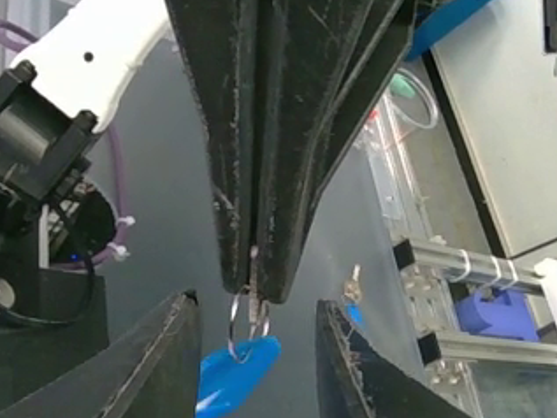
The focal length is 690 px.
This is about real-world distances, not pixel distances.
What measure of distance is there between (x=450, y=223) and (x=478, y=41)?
30.66 inches

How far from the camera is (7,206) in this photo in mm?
497

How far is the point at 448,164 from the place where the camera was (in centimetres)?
263.7

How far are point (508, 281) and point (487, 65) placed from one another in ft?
6.36

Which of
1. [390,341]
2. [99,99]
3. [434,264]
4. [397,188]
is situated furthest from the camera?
[397,188]

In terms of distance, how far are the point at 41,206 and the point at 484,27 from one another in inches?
97.38

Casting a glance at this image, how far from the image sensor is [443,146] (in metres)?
2.69

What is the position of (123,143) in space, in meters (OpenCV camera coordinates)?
(-0.146, -0.062, 0.656)

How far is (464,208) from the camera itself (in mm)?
2554

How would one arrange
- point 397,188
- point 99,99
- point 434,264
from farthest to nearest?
point 397,188 > point 434,264 > point 99,99

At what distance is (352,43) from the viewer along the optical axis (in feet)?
0.41

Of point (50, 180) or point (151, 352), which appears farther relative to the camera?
point (50, 180)

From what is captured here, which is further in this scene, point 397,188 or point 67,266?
point 397,188

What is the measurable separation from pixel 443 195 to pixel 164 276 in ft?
6.65

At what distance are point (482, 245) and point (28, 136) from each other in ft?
7.43

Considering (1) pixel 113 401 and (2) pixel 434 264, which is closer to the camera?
(1) pixel 113 401

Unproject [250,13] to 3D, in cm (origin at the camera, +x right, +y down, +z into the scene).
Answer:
(-0.5, -3.7, 13.1)

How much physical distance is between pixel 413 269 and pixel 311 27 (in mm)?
708

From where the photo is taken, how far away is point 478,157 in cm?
265.5

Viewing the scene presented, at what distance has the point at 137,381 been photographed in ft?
0.31

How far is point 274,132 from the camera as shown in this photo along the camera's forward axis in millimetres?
136

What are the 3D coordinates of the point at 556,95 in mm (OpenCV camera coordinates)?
(968, -394, 2412)

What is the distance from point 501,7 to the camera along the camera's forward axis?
2.63 m
